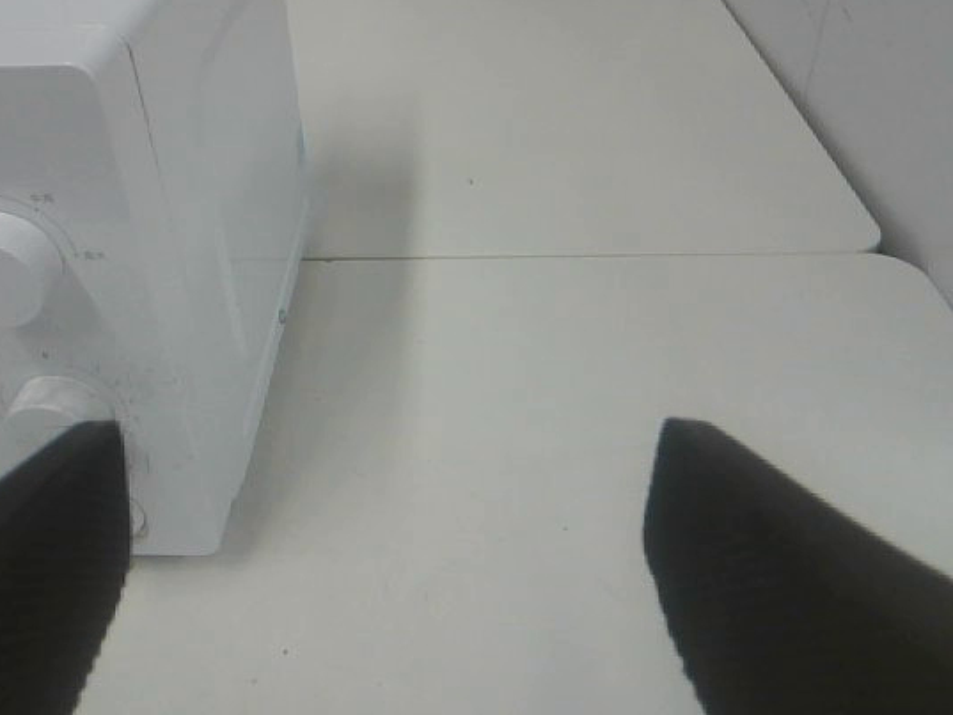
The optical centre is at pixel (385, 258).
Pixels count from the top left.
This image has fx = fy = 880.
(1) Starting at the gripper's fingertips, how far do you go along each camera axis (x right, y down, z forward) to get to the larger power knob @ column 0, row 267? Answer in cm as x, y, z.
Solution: (-12.5, -2.7, 16.9)
